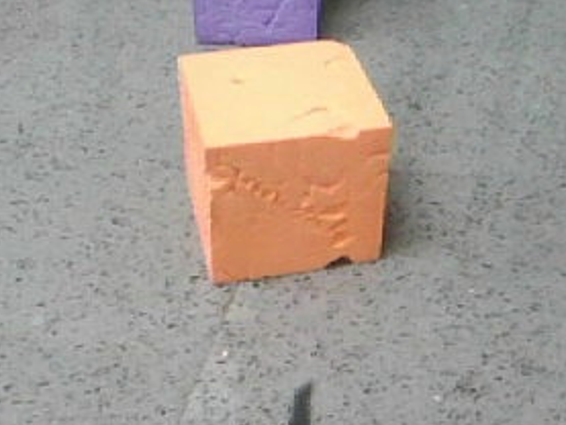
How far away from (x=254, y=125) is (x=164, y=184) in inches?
3.38

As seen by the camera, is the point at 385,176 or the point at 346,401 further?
the point at 385,176

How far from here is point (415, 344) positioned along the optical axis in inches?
13.16

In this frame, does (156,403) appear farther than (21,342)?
No

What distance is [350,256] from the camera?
0.362 m

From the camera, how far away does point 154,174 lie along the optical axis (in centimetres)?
40.8

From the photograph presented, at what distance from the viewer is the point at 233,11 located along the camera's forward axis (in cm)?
47.9

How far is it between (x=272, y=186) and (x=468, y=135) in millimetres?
128

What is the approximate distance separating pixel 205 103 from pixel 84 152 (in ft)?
0.331

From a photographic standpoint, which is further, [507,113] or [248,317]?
[507,113]

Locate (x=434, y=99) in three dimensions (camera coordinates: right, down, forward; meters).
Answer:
(0.067, -0.050, 0.453)

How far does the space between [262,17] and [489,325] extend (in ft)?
0.677

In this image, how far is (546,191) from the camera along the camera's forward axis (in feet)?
1.314

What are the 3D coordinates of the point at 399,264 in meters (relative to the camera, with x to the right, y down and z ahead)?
(0.042, 0.019, 0.365)

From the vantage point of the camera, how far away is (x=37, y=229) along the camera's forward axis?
38.0cm

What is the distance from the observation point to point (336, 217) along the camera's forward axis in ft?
1.143

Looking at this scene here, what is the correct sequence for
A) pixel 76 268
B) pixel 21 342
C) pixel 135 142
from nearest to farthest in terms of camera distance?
pixel 21 342 → pixel 76 268 → pixel 135 142

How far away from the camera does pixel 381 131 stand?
33.1 cm

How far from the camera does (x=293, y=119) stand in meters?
0.332

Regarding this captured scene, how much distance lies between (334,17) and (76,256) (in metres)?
0.209

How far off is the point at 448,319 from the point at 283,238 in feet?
0.207

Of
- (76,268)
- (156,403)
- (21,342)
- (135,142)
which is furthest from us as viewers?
(135,142)

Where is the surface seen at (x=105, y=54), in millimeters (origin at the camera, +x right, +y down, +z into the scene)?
(-85, -75, 483)
